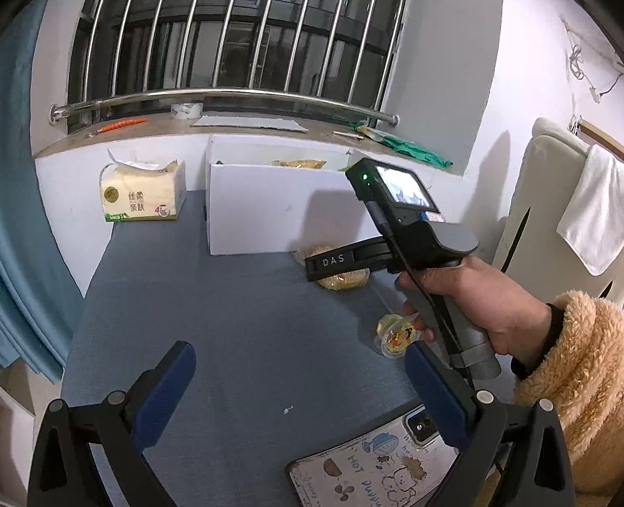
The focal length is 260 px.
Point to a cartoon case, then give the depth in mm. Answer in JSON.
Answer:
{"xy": [372, 470], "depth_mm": 129}

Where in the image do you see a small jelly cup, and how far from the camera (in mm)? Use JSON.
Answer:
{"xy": [397, 334], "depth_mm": 231}

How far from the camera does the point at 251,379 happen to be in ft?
0.614

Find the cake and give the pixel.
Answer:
[342,276]

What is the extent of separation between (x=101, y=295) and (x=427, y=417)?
1.152 ft

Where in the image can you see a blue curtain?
(1,230)

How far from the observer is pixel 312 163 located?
43.2 cm

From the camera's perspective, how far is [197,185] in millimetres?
458

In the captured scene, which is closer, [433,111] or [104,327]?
[104,327]

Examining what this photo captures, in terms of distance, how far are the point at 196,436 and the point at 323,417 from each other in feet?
0.329

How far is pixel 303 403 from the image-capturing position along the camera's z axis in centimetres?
17.9

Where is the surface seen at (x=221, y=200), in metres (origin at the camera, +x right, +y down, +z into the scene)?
(-0.102, -0.060, 0.270)

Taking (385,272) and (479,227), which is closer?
(385,272)

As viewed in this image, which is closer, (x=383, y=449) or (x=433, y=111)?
(x=383, y=449)

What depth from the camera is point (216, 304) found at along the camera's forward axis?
245 mm

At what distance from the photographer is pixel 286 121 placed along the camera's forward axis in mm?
659

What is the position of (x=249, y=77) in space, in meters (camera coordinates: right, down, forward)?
(-0.207, -0.621, 0.714)

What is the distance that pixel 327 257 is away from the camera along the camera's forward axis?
0.235 m

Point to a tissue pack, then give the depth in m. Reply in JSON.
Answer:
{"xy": [141, 193], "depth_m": 0.313}

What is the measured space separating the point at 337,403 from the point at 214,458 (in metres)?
0.109

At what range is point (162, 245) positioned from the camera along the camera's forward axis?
30.2 centimetres

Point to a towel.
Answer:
[592,214]

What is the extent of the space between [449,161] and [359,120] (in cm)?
52.3
